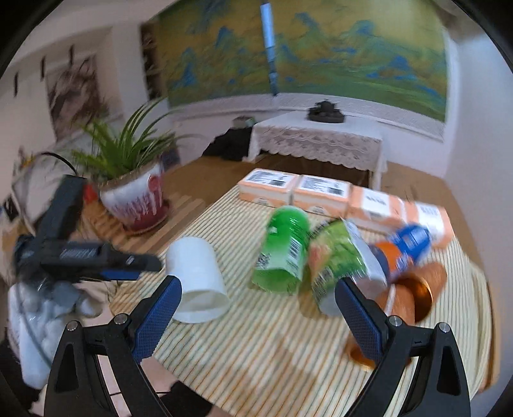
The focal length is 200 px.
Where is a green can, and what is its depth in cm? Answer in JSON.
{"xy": [282, 253], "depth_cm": 23.1}
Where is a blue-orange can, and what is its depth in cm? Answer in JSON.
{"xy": [404, 250], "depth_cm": 20.8}
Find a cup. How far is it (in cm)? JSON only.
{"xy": [199, 279], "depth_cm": 19.9}
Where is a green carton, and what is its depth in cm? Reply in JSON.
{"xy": [340, 263], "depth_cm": 18.5}
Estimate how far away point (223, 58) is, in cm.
141.1
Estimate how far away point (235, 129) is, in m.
1.47
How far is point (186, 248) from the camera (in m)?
0.24
